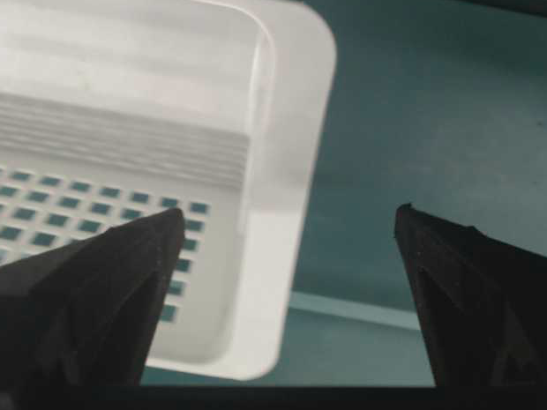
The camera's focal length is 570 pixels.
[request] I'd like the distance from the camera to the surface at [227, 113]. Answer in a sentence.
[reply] Measured from the camera, the surface at [227, 113] is 29.1 cm away.
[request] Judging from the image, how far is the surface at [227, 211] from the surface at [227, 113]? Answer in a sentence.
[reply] The real-world distance between the surface at [227, 211] and the surface at [227, 113] is approximately 5.0 cm.
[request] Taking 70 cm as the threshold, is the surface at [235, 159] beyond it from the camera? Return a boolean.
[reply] False
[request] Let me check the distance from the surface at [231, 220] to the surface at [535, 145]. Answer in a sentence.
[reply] The surface at [535, 145] lies at a distance from the surface at [231, 220] of about 15.8 cm.
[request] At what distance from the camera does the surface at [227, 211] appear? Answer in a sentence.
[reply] From the lens, the surface at [227, 211] is about 29.7 cm away.
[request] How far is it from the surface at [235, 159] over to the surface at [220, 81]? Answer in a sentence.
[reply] The distance separating the surface at [235, 159] and the surface at [220, 81] is roughly 4.2 cm.
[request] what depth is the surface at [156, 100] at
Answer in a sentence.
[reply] From the look of it, the surface at [156, 100] is 28.9 cm from the camera.
